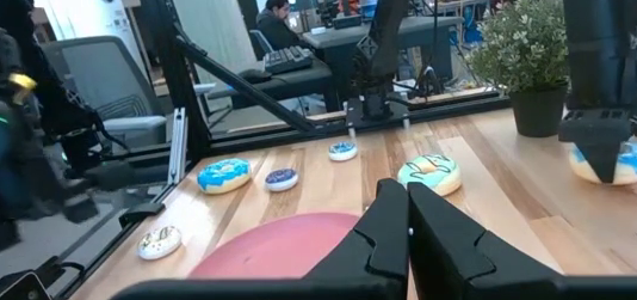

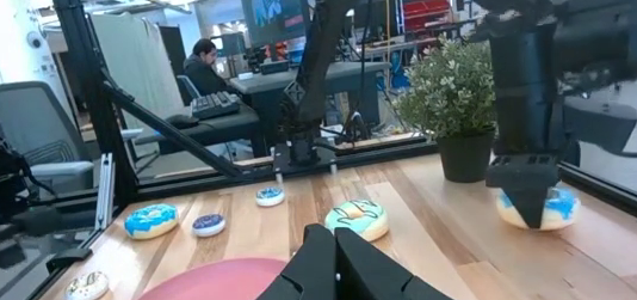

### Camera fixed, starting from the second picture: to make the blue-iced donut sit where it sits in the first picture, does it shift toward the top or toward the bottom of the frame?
toward the top

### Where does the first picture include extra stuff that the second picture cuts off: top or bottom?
bottom

